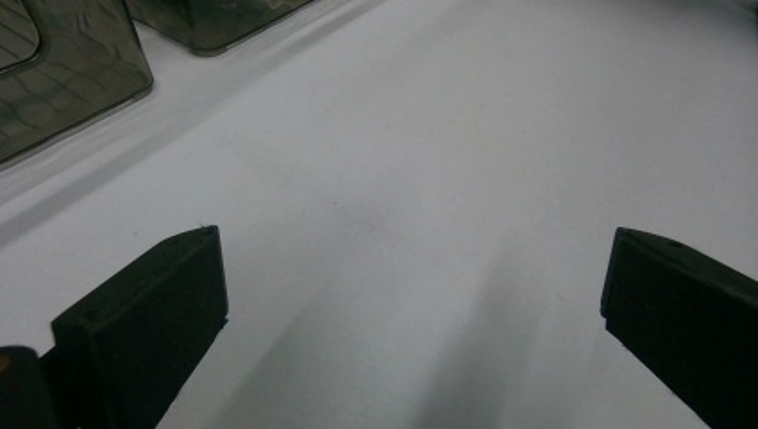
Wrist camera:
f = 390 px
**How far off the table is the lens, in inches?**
4.7 in

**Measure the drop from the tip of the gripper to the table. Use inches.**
1.0 in

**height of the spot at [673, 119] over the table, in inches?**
0.0 in

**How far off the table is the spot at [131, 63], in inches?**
0.6 in

